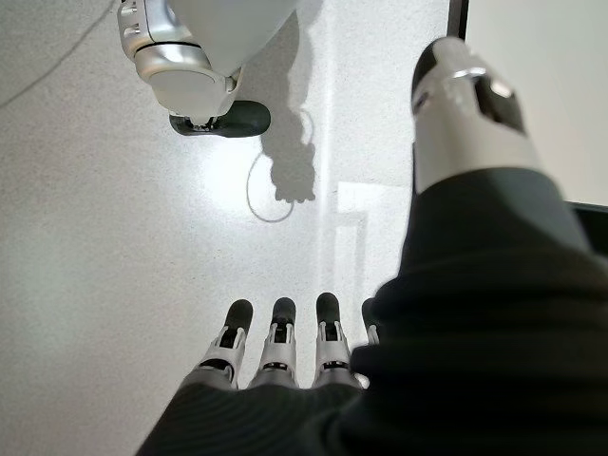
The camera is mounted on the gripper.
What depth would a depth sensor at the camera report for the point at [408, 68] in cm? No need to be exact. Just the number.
60
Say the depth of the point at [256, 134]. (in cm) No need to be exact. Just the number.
61
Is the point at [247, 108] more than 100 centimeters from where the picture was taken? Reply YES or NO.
NO.
